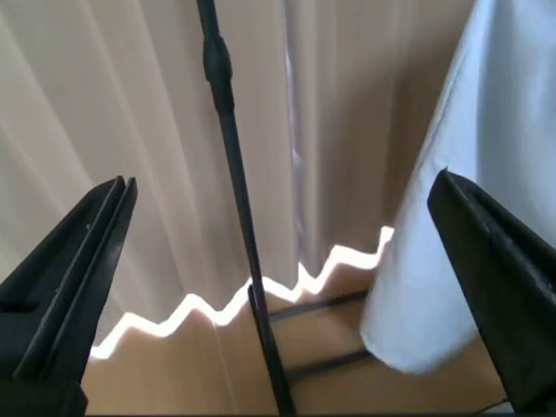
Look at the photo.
| nearer of the spot at x=228, y=311 and the spot at x=424, y=392 | the spot at x=424, y=392 |
| nearer of the spot at x=172, y=245 and the spot at x=280, y=143 | the spot at x=280, y=143 |
| nearer of the spot at x=9, y=196 and the spot at x=256, y=386 | the spot at x=9, y=196 |
| the spot at x=388, y=90 depth | 33.1 inches |
| direct distance the spot at x=256, y=386–the spot at x=9, y=196 | 29.9 inches |
| measured distance the spot at x=228, y=311 to the spot at x=388, y=90 | 30.3 inches |
